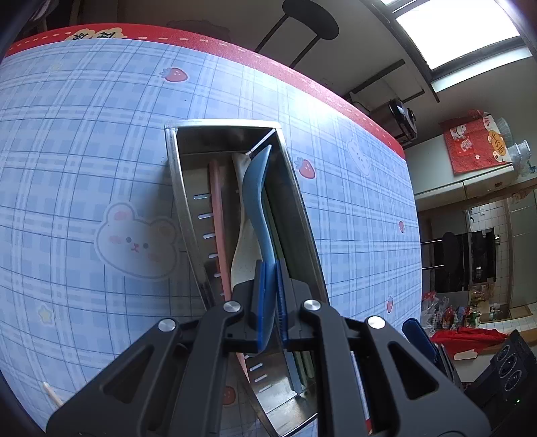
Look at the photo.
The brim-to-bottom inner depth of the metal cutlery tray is 4 centimetres.
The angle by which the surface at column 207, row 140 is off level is 84 deg.
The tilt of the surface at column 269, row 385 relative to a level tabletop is 0 deg.
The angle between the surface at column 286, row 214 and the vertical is 6 deg.
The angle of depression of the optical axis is 56 deg.
